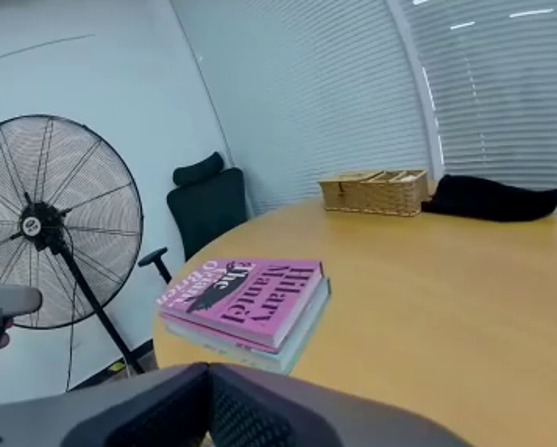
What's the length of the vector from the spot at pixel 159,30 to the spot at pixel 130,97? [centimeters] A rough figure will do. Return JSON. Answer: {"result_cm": 52}
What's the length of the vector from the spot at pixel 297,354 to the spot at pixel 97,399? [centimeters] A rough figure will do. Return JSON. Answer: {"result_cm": 25}
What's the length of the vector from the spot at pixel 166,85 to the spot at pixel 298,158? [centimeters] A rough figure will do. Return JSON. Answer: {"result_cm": 93}
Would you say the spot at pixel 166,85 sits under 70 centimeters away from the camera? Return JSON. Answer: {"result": false}
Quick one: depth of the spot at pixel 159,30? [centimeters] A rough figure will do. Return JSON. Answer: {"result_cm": 115}
